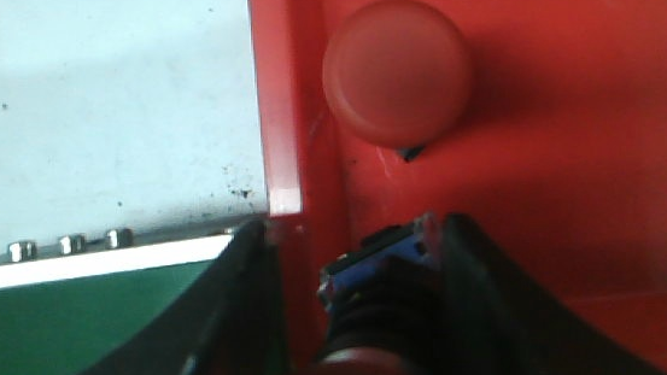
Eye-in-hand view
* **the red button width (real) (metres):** 0.037
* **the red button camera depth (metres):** 0.149
